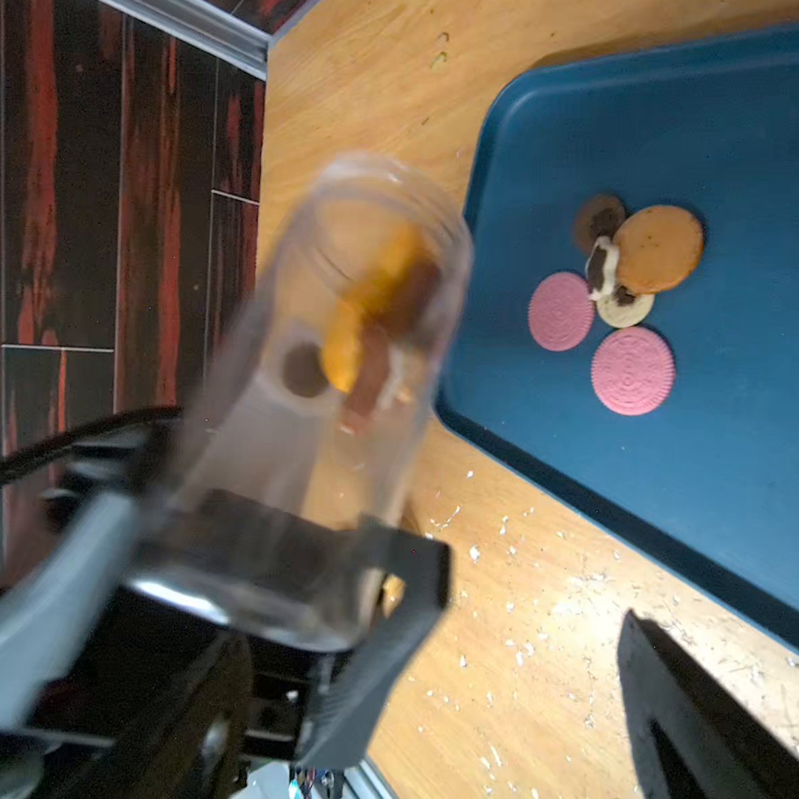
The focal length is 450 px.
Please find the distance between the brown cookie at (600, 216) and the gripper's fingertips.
around 22.5cm
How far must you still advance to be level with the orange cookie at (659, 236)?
around 16.6cm
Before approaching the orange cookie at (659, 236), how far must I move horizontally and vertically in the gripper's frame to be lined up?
10.9cm to the right, 5.1cm up
